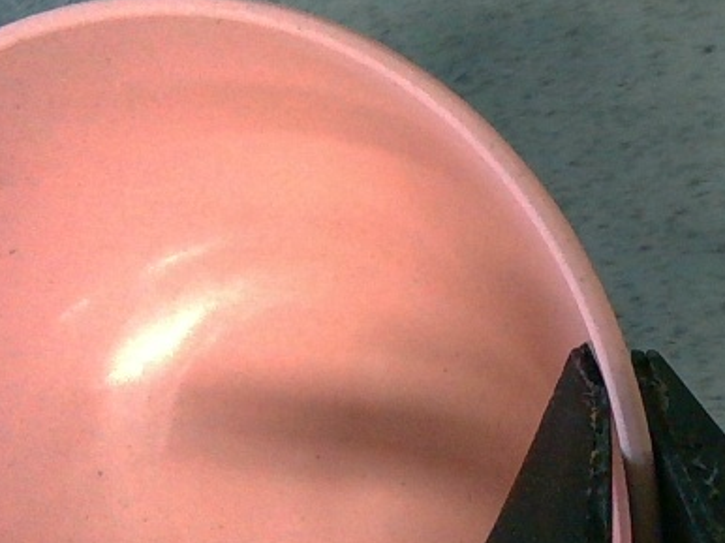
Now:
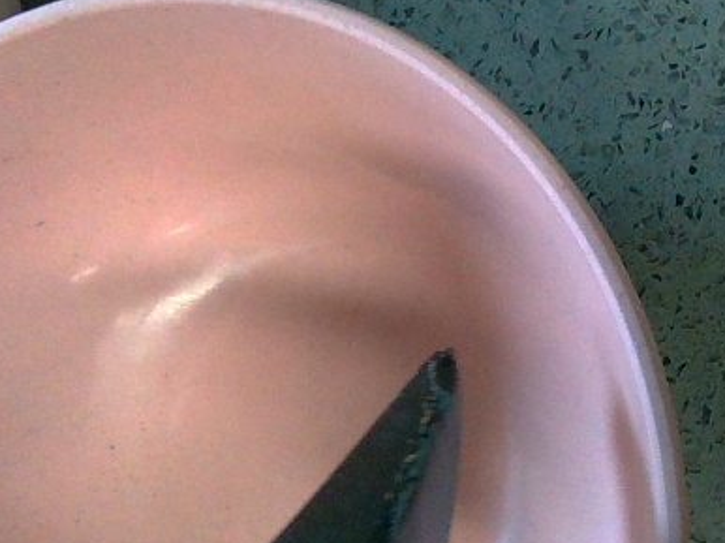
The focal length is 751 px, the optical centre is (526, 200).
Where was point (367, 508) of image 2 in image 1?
on the gripper
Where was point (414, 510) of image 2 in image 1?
on the gripper
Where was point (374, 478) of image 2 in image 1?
on the gripper
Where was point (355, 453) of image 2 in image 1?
on the gripper
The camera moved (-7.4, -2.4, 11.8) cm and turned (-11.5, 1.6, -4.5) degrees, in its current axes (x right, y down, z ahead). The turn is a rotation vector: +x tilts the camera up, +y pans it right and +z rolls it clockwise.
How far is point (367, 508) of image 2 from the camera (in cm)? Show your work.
Same point in image 1: it moves with the camera, so can't triangulate
Depth ≈ 7.0 cm
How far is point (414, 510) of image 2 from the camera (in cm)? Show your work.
Same point in image 1: it moves with the camera, so can't triangulate
Depth ≈ 7.6 cm
